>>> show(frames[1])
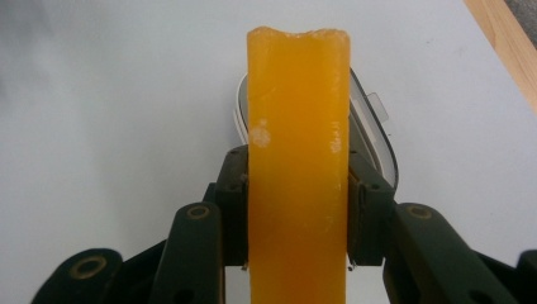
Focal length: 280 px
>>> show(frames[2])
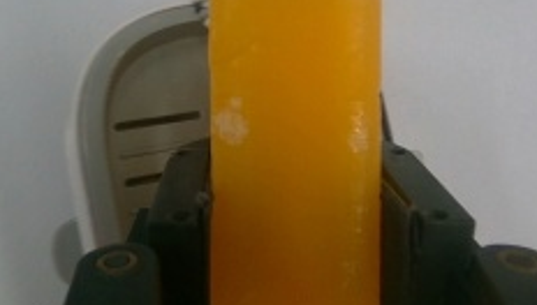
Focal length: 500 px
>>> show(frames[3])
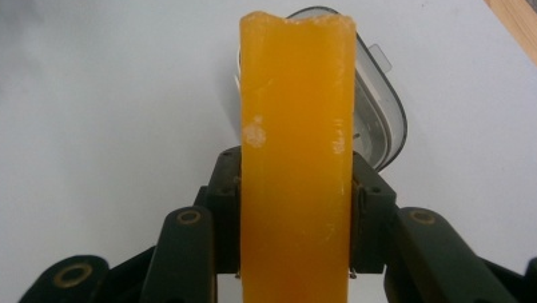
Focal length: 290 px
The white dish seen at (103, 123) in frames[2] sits 5.2 inches from the camera.
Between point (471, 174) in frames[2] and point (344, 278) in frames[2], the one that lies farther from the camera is point (471, 174) in frames[2].
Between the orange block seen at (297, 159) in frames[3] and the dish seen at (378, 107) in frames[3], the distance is 5.7 inches.
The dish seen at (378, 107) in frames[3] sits 7.8 inches from the camera.
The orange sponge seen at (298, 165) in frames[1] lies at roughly 3.1 inches from the camera.
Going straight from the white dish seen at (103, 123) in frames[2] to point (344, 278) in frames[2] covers 3.2 inches.
